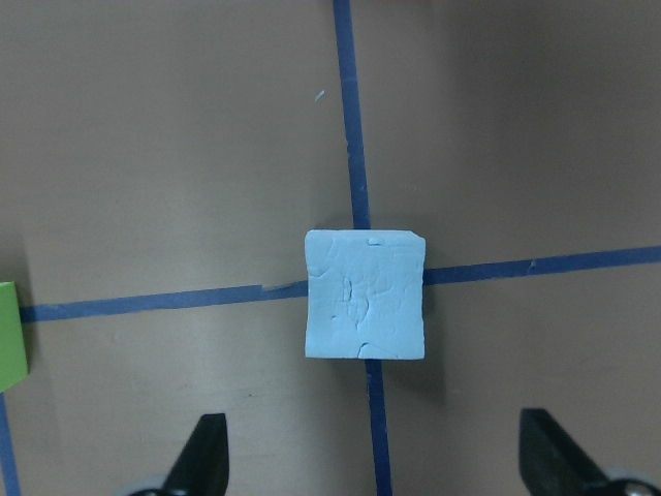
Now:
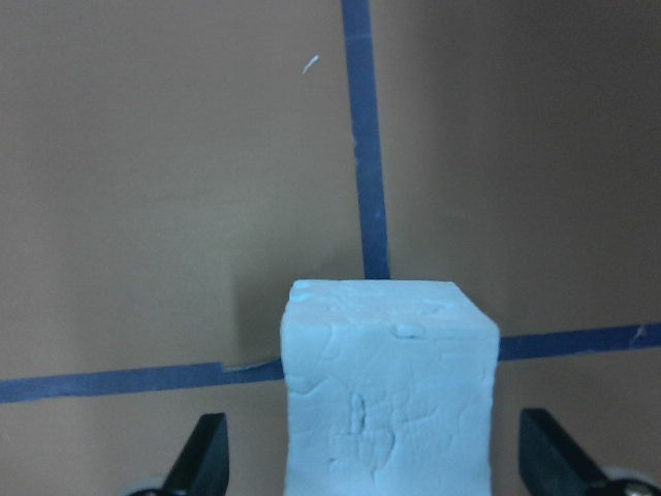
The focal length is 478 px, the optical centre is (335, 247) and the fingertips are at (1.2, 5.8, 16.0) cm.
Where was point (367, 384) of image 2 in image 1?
[352, 272]
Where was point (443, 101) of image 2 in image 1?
[405, 116]
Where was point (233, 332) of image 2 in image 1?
[270, 266]
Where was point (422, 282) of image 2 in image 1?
[390, 231]
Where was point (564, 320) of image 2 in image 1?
[483, 255]
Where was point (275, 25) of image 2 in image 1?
[296, 70]
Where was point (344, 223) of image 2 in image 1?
[340, 195]
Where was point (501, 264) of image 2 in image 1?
[441, 219]
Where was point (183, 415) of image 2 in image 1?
[234, 321]
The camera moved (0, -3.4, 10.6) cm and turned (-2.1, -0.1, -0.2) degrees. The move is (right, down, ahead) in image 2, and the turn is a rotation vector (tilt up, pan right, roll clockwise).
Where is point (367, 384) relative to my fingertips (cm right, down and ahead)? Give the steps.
Match in image 1: (352, 272)
Lens distortion: small
With the camera's turn undone = (352, 272) rotated by (2.1, 0.1, 0.2) degrees = (353, 255)
Disparity in y = 255 - 384 = -129 px
Pixels from centre = 255 - 247 = 8 px
Depth = (focal length × move down - pixels from centre × move ahead) / disparity = (478 × (-3.4) - 8 × 10.6) / (-129) = (-1625.2 - 84.8) / (-129) = -1710 / (-129) = 13.3 cm
Right of the camera = (x - centre x) × depth / focal length = (367 - 335) × 13.3 / 478 = 0.9 cm
Down from the camera = (y - centre y) × depth / focal length = (384 - 247) × 13.3 / 478 = 3.8 cm
Offset = (right, down, depth) - fingertips = (0.9, 3.8, 13.3) - (1.2, 5.8, 16.0) = (-0.3, -2.0, -2.7) cm
Would the fingertips close on that exact spot? no
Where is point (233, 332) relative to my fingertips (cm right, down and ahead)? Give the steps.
Match in image 1: (270, 266)
Lens distortion: small
With the camera's turn undone = (270, 266) rotated by (2.1, 0.1, 0.2) degrees = (271, 248)
Disparity in y = 248 - 332 = -84 px
Pixels from centre = 248 - 247 = 1 px
Depth = (focal length × move down - pixels from centre × move ahead) / disparity = (478 × (-3.4) - 1 × 10.6) / (-84) = (-1625.2 - 10.6) / (-84) = -1635.8 / (-84) = 19.5 cm
Right of the camera = (x - centre x) × depth / focal length = (233 - 335) × 19.5 / 478 = -4.2 cm
Down from the camera = (y - centre y) × depth / focal length = (332 - 247) × 19.5 / 478 = 3.5 cm
Offset = (right, down, depth) - fingertips = (-4.2, 3.5, 19.5) - (1.2, 5.8, 16.0) = (-5.4, -2.3, 3.5) cm
Would the fingertips close on that exact spot? no
